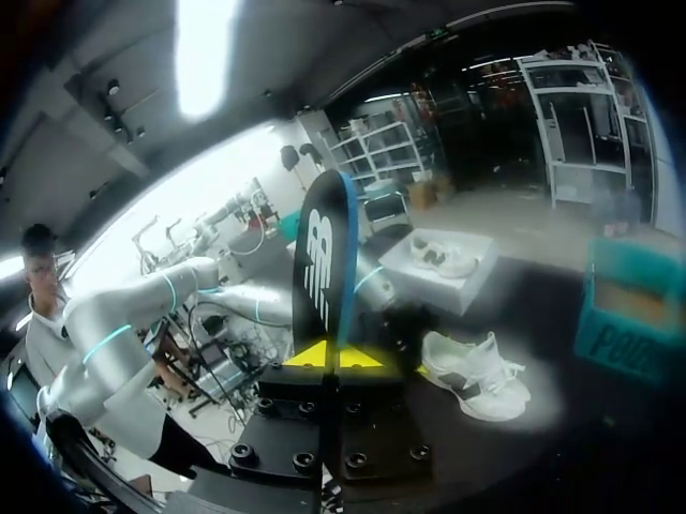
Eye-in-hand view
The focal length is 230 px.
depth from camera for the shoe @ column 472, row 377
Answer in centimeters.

Its depth is about 33.0 centimeters.

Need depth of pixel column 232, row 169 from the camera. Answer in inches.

149.8 inches, roughly.

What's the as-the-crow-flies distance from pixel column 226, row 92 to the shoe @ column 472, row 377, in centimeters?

They're about 456.3 centimeters apart.

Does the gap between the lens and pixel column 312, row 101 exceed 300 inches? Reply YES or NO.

NO

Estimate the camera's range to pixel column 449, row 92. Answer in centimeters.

Depth: 275.9 centimeters.

